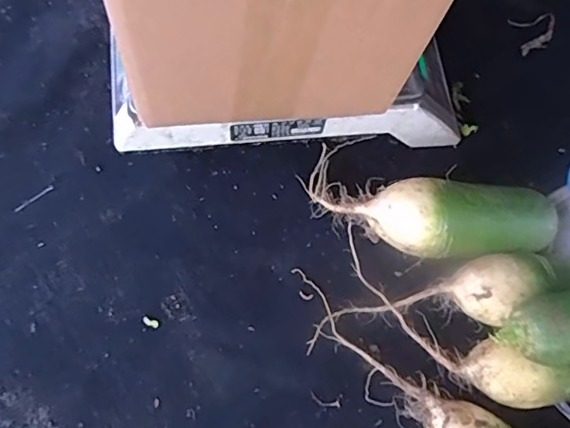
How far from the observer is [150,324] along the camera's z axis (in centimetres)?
43.9

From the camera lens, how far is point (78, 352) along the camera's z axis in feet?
1.409

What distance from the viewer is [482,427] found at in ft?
1.266

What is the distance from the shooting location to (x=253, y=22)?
0.275m

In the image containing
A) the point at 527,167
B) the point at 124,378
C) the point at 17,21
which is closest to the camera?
the point at 124,378

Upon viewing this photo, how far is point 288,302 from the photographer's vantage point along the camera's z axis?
0.452 m

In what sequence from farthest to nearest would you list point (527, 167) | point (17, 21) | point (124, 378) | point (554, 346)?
1. point (527, 167)
2. point (17, 21)
3. point (124, 378)
4. point (554, 346)

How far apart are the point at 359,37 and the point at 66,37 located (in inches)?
13.76

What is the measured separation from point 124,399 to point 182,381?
0.154 ft

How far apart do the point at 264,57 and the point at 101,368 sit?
11.12 inches

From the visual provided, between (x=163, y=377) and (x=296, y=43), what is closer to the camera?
(x=296, y=43)

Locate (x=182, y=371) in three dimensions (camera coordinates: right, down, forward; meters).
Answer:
(-0.084, 0.129, 0.430)

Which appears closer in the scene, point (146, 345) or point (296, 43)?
point (296, 43)

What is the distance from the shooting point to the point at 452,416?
1.288 ft

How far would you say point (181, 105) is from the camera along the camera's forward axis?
34.5 cm

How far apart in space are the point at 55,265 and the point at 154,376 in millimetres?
127

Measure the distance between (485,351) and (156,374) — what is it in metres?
0.266

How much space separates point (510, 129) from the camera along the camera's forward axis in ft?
2.024

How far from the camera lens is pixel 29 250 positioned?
1.484ft

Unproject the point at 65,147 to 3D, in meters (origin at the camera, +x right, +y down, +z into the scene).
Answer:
(-0.202, -0.061, 0.488)

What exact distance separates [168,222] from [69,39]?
0.215 metres

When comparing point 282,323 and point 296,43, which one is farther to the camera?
point 282,323

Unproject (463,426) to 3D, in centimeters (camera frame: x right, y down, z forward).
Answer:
(13.2, 15.7, 38.6)
